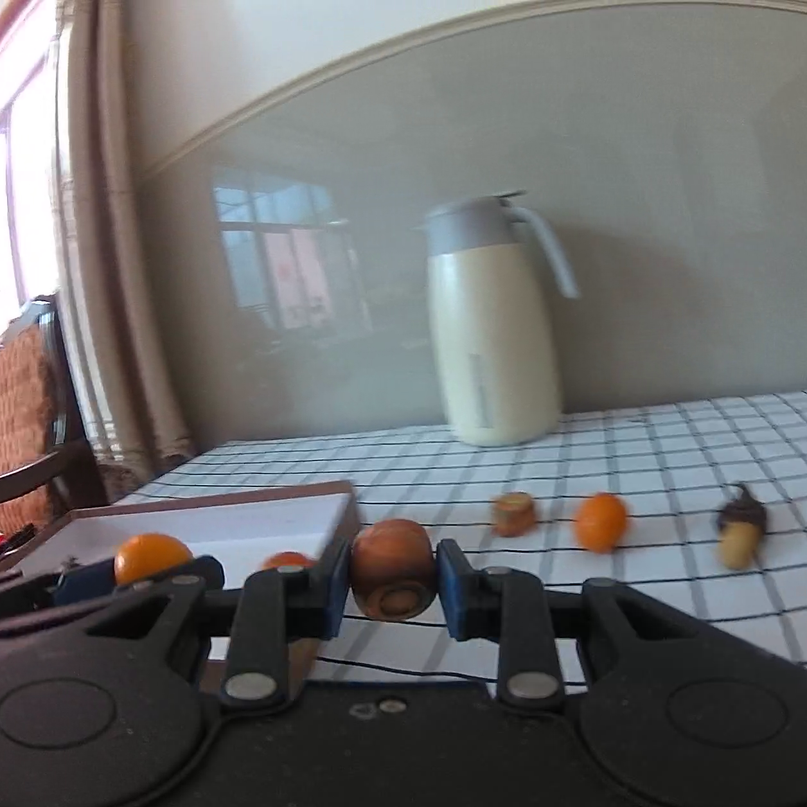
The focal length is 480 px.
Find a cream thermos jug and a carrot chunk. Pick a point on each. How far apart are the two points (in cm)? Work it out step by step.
Cream thermos jug: at (495, 335), depth ≈ 47.0 cm
Carrot chunk: at (394, 568), depth ≈ 12.4 cm
Offset in the image plane ≈ 16.9 cm
Depth offset = 47.0 - 12.4 = 34.6 cm
Total distance = √(offset in the image plane² + depth offset²) = √(16.9² + 34.6²) = 38.5 cm
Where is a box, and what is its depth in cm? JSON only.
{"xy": [225, 529], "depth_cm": 39.8}
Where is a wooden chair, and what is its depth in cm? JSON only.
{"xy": [0, 437], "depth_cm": 92.9}
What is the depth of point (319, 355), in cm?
69.8
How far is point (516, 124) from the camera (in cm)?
49.1
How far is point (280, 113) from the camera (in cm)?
59.9
